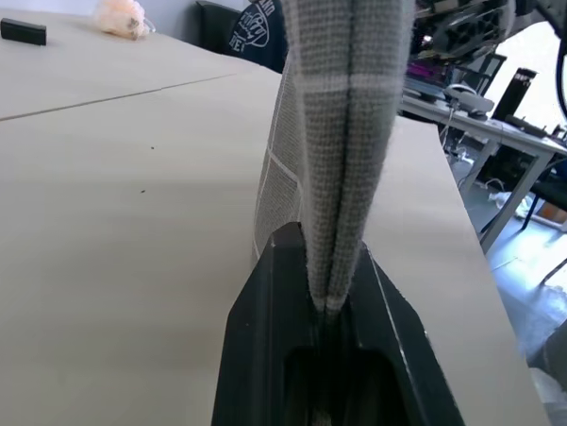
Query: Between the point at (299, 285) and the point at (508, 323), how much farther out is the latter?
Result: 0.18 meters
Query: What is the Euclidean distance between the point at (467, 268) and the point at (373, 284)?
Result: 0.27 meters
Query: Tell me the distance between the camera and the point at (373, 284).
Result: 0.07 meters
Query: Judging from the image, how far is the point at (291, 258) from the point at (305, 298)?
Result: 0.01 meters
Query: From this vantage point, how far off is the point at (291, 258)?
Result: 0.07 meters
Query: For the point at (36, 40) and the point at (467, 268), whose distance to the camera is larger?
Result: the point at (36, 40)
